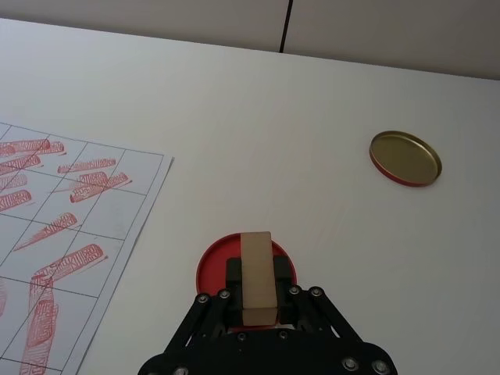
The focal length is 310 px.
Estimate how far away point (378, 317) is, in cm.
20.1
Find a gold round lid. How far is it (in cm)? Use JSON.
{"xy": [400, 154], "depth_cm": 29.3}
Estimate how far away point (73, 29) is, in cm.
34.4
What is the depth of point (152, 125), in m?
0.278
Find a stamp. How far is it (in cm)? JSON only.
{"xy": [16, 198], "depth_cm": 21.7}
